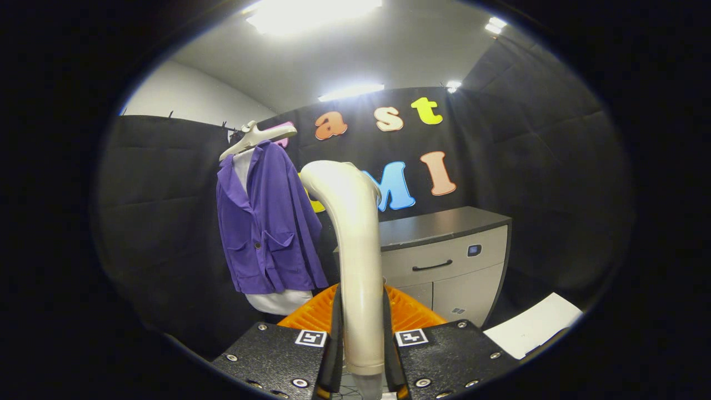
The distance between the lens and the grey cabinet at (445, 266) is 17 in.
Along the viewing axis, the small dark panel at (474, 251) lies beyond the orange ribbed crate at (411, 311) by 13 in.
Measured from the camera, the spot at (488, 275) is 16 in away.
The camera sees the spot at (415, 291) at a depth of 18 in.
From the viewpoint of this photo, the spot at (411, 155) is 40 in away.
